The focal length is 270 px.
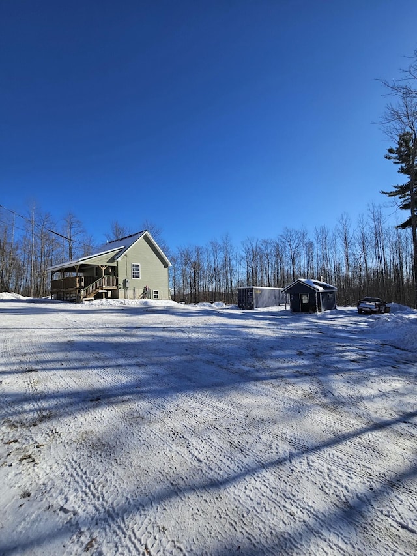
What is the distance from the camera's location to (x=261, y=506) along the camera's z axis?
1.79 meters

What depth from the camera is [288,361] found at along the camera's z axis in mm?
4996

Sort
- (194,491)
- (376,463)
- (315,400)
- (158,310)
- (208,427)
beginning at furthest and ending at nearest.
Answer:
(158,310)
(315,400)
(208,427)
(376,463)
(194,491)

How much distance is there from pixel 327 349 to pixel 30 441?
5.64 m

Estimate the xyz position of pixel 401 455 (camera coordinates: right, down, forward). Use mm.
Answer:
(1703, 1574, 2377)

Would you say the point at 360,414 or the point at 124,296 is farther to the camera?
the point at 124,296

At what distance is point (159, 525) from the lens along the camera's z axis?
163 cm

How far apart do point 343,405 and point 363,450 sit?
94cm

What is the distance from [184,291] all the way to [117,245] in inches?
939

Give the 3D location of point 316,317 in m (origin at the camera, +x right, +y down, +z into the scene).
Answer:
(7.92, 2.86, 19.62)

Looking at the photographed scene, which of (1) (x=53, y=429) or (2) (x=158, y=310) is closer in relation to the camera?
(1) (x=53, y=429)

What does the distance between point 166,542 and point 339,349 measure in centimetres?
568

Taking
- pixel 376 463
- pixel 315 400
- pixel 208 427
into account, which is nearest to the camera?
pixel 376 463

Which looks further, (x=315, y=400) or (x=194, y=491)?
(x=315, y=400)

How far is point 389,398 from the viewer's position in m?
3.59

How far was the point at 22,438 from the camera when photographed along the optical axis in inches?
96.0

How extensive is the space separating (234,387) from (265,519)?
6.66 feet

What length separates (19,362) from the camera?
4.32 meters

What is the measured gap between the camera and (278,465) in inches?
85.9

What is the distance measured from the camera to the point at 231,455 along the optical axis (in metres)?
2.30

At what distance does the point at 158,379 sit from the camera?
391cm

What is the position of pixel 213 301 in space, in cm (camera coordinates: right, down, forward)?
(84, 403, 4622)

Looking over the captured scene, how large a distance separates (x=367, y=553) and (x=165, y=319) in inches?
340
